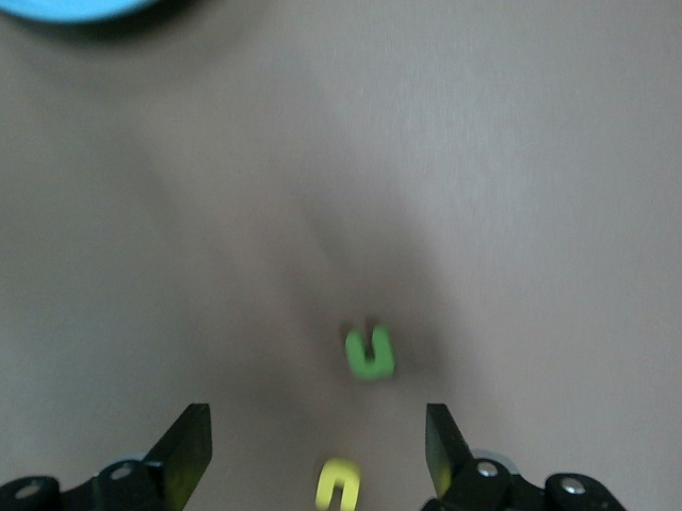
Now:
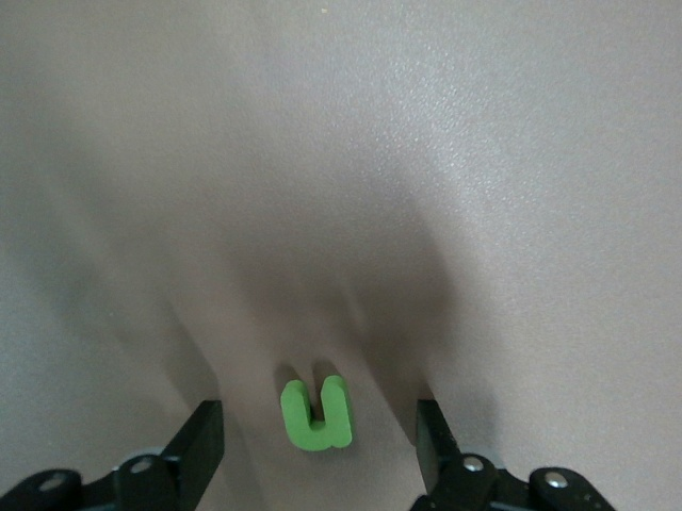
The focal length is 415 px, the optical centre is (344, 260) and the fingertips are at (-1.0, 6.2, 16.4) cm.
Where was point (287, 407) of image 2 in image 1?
[349, 350]
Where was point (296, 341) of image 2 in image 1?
[353, 304]
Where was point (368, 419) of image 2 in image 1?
[403, 357]
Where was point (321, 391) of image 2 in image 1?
[372, 336]
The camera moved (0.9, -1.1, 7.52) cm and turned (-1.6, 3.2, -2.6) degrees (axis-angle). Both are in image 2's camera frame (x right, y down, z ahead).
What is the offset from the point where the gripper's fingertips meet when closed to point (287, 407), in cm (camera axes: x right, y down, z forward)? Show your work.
Match in image 1: (349, 350)
Lens distortion: small
With the camera's turn undone = (349, 350) rotated by (1.6, -3.2, 2.6) degrees = (322, 338)
Disparity in y = 338 - 407 = -69 px
Pixels from centre = 338 - 260 = 78 px
Depth = (focal length * move down - pixels from centre * move ahead) / disparity = (415 * (-1.1) - 78 * 7.52) / (-69) = (-456.5 - 586.56) / (-69) = -1043.06 / (-69) = 15.1 cm
Right of the camera = (x - centre x) * depth / focal length = (287 - 344) * 15.1 / 415 = -2.1 cm
Down from the camera = (y - centre y) * depth / focal length = (407 - 260) * 15.1 / 415 = 5.3 cm
From the fingertips = (right, down, depth) - fingertips = (-2.1, 5.3, 15.1) - (-1.0, 6.2, 16.4) = (-1.1, -0.9, -1.3) cm
Between the fingers? yes
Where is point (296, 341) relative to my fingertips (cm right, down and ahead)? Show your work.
Match in image 1: (353, 304)
Lens distortion: small
With the camera's turn undone = (353, 304) rotated by (1.6, -3.2, 2.6) degrees = (328, 292)
Disparity in y = 292 - 341 = -49 px
Pixels from centre = 292 - 260 = 32 px
Depth = (focal length * move down - pixels from centre * move ahead) / disparity = (415 * (-1.1) - 32 * 7.52) / (-49) = (-456.5 - 240.64) / (-49) = -697.14 / (-49) = 14.2 cm
Right of the camera = (x - centre x) * depth / focal length = (296 - 344) * 14.2 / 415 = -1.6 cm
Down from the camera = (y - centre y) * depth / focal length = (341 - 260) * 14.2 / 415 = 2.8 cm
From the fingertips = (right, down, depth) - fingertips = (-1.6, 2.8, 14.2) - (-1.0, 6.2, 16.4) = (-0.6, -3.4, -2.2) cm
Between the fingers? no
